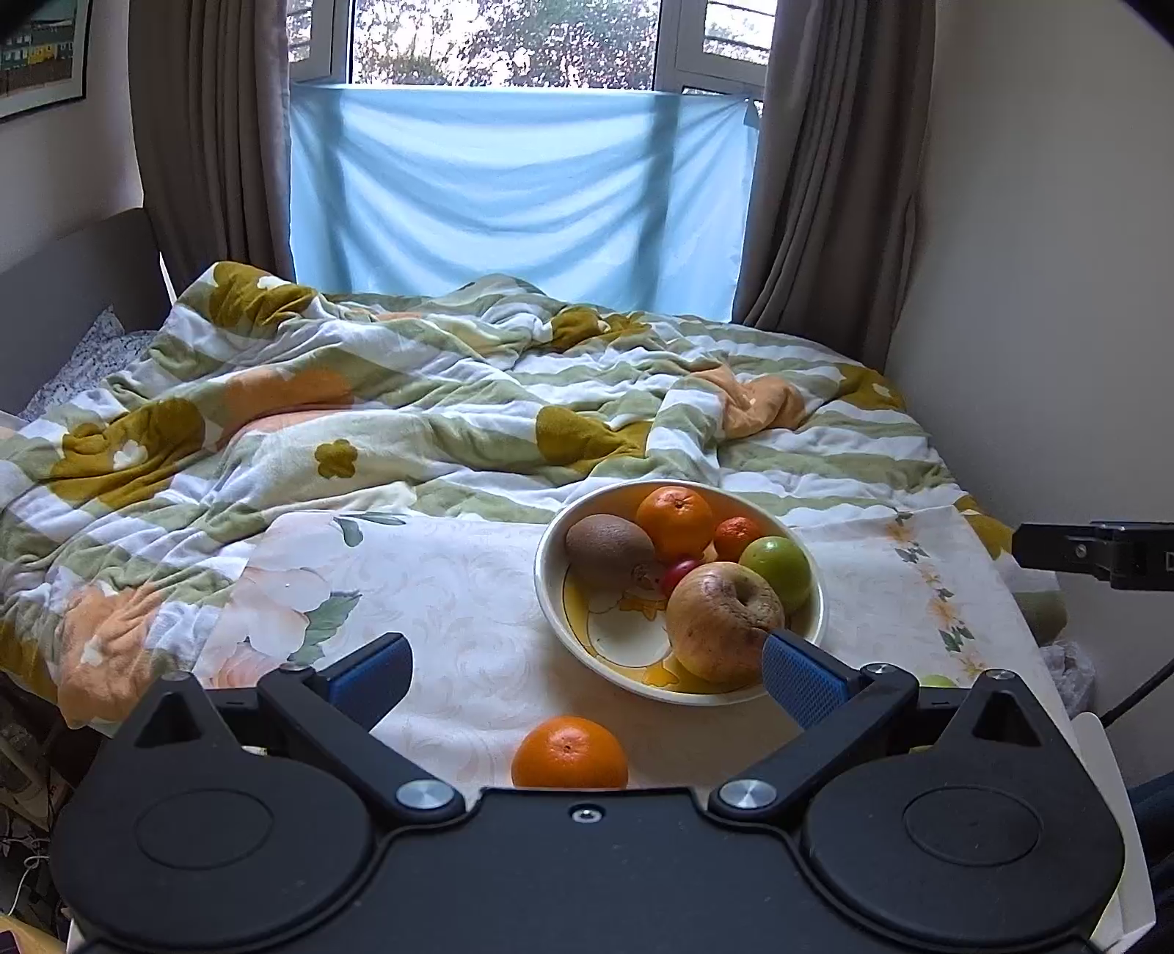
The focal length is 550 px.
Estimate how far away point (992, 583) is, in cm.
39.1
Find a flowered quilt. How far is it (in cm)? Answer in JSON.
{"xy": [495, 398], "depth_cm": 84.3}
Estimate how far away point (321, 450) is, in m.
0.710
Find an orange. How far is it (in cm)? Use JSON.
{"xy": [569, 750], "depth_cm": 24.1}
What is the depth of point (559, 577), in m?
0.360
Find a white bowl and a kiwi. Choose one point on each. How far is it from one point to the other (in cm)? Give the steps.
White bowl: at (625, 647), depth ≈ 33.5 cm
Kiwi: at (609, 551), depth ≈ 35.0 cm
Offset in the image plane ≈ 6.0 cm
Depth offset = 35.0 − 33.5 = 1.5 cm
Distance = √(offset in the image plane² + depth offset²) = √(6.0² + 1.5²) = 6.2 cm
